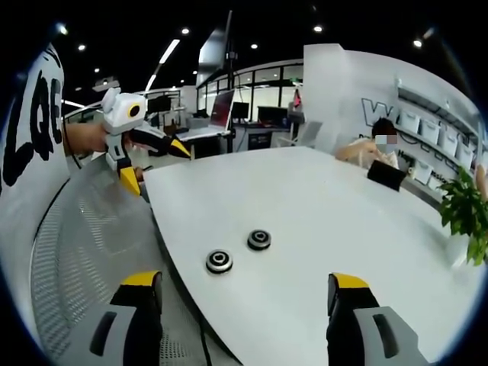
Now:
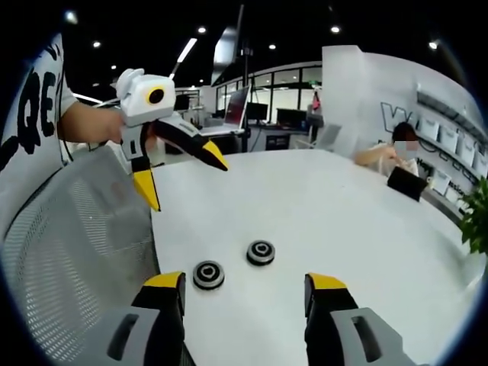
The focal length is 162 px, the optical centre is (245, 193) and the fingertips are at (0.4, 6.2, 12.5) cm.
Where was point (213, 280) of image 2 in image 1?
[224, 264]
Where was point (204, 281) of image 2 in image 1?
[216, 266]
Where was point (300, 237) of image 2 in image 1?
[291, 226]
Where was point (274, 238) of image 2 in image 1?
[268, 227]
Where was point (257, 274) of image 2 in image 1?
[258, 258]
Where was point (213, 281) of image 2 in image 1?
[224, 266]
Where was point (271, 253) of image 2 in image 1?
[268, 239]
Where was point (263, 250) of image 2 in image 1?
[261, 237]
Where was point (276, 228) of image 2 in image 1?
[269, 219]
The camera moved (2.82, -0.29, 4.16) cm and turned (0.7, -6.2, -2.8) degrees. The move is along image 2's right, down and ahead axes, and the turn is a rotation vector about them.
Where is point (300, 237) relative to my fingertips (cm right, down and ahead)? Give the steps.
Same point in image 1: (291, 226)
Lens distortion: small
Corrected for the turn = (291, 226) rotated by (-0.7, 6.2, 2.8) degrees = (309, 232)
Shift in x = 309 - 300 = 9 px, too small to triangulate
Depth ~ 28.6 cm
Right of the camera ~ 10.4 cm
Down from the camera ~ 8.3 cm
Offset = (right, down, depth) - fingertips = (10.4, 8.3, 28.6) - (0.4, 6.2, 12.5) = (10.0, 2.1, 16.1) cm
Would closing now pinch that exact spot? no
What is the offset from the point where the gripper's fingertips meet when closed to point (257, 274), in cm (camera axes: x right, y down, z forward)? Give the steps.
Same point in image 1: (258, 258)
Lens distortion: small
Corrected for the turn = (258, 258) rotated by (-0.7, 6.2, 2.8) degrees = (273, 262)
Shift in x = 273 - 257 = 16 px
Pixels from centre = 273 - 245 = 28 px
Depth = (focal length * move right - pixels from centre * move ahead) / shift = (162 * 2.82 - 28 * 4.16) / 16 = (456.84 - 116.48) / 16 = 340.36 / 16 = 21.3 cm
Right of the camera ~ 1.7 cm
Down from the camera ~ 11.6 cm
Offset = (right, down, depth) - fingertips = (1.7, 11.6, 21.3) - (0.4, 6.2, 12.5) = (1.3, 5.4, 8.8) cm
Would closing now pinch that exact spot? no
